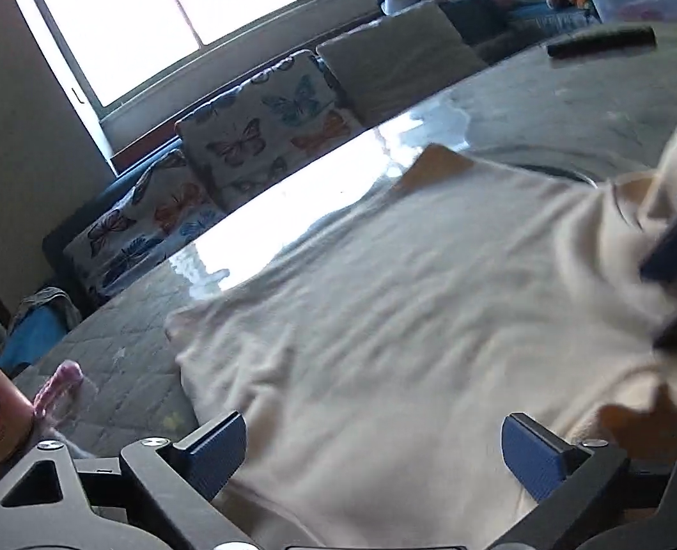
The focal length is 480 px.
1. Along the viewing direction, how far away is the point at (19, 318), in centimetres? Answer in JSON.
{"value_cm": 139.3}
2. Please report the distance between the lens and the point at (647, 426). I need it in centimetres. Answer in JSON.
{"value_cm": 11.7}
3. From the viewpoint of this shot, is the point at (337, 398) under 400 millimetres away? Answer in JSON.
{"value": true}
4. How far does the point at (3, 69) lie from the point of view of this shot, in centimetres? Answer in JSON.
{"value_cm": 147.7}
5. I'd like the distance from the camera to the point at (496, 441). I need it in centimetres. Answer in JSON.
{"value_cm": 16.6}
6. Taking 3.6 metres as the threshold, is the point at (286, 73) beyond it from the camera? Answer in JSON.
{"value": false}
